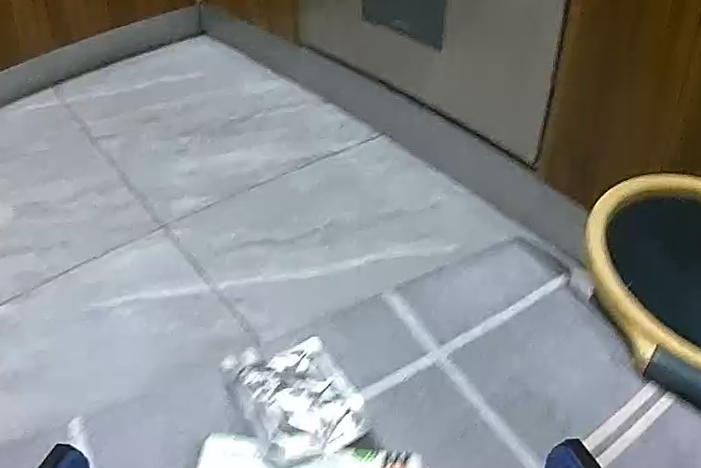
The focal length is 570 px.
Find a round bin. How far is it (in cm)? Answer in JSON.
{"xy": [663, 282], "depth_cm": 54.6}
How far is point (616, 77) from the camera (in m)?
0.583
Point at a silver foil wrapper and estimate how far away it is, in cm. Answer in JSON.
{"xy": [296, 400], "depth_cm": 34.9}
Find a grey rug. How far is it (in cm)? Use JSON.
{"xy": [482, 362], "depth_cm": 38.8}
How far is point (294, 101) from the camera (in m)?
1.164
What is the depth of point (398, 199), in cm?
91.3
